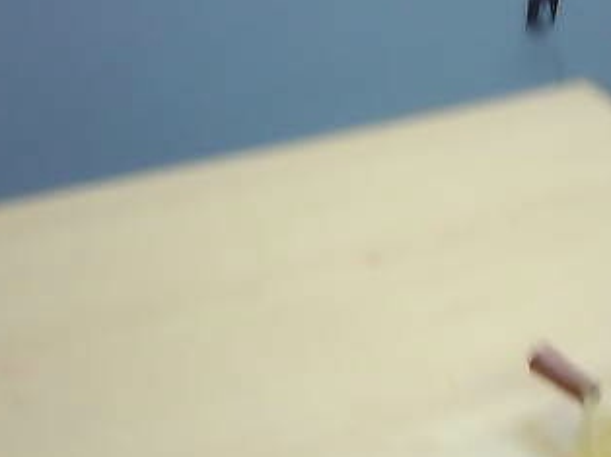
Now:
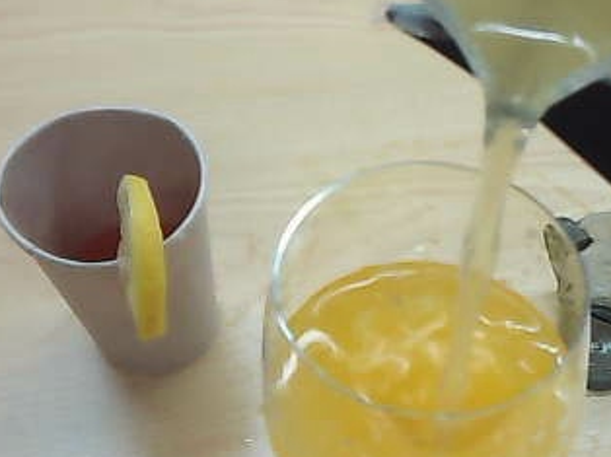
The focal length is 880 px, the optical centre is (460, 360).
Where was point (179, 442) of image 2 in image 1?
out of view
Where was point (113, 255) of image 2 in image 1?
out of view
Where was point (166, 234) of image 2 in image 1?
out of view
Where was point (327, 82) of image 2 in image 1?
out of view
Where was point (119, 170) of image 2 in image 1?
out of view
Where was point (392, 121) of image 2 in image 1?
out of view
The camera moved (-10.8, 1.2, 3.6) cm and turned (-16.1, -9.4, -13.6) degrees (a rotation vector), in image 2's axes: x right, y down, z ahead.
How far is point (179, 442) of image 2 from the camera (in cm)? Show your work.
Same point in image 1: out of view, so can't triangulate
Depth ≈ 36.6 cm
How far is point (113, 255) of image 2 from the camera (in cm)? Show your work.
Same point in image 1: out of view, so can't triangulate
Depth ≈ 38.8 cm
